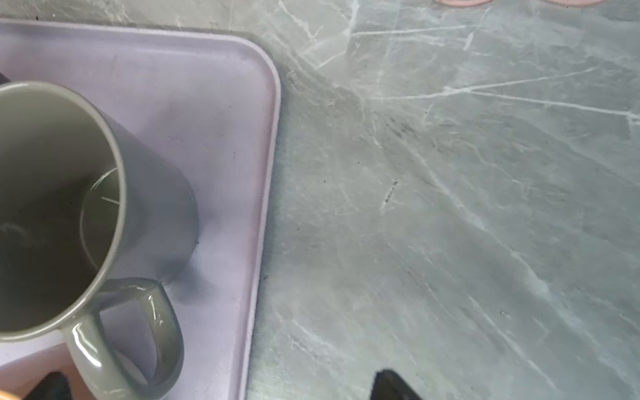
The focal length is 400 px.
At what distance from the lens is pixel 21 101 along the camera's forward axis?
12.0 centimetres

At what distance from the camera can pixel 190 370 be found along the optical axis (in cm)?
22.1

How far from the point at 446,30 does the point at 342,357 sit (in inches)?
7.24

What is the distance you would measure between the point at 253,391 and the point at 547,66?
0.766 feet

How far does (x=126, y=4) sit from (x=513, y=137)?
0.245 metres

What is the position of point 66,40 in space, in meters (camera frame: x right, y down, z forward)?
(-0.165, -0.098, 0.228)

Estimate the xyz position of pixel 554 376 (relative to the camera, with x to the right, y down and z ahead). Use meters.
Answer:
(0.109, 0.079, 0.242)

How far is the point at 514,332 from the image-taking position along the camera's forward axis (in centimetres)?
24.2

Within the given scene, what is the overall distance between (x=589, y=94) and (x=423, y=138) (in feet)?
0.290

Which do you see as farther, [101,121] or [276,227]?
[276,227]

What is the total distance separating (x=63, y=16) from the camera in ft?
0.772

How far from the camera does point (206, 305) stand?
225mm

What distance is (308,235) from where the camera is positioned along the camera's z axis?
23.6cm

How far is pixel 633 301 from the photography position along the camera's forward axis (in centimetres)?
24.9

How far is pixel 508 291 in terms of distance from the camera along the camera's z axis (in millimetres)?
244

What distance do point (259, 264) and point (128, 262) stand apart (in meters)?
0.097

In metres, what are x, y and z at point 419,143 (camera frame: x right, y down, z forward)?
(0.052, -0.031, 0.247)

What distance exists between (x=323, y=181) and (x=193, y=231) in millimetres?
79

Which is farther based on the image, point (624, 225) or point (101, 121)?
point (624, 225)

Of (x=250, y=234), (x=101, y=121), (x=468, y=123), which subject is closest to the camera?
(x=101, y=121)

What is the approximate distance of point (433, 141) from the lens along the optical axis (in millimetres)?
248

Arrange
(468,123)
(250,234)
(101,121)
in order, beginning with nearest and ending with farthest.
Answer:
(101,121) < (250,234) < (468,123)
